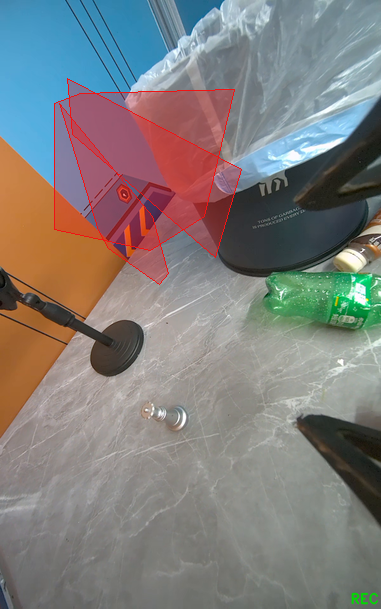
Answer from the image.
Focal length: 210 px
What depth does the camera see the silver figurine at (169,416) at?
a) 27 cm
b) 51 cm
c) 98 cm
a

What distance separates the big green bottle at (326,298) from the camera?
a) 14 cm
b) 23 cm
b

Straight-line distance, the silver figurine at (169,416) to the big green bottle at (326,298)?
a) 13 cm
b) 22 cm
b

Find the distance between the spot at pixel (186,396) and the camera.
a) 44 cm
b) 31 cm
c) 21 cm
b

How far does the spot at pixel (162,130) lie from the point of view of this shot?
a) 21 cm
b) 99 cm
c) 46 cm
a

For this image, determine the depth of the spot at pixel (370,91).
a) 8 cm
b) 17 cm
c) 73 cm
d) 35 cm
b

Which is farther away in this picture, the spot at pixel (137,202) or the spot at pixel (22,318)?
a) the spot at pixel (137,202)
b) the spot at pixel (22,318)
a

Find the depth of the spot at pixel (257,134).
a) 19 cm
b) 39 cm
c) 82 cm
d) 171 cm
a

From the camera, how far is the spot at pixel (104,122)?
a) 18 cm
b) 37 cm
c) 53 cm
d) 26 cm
c

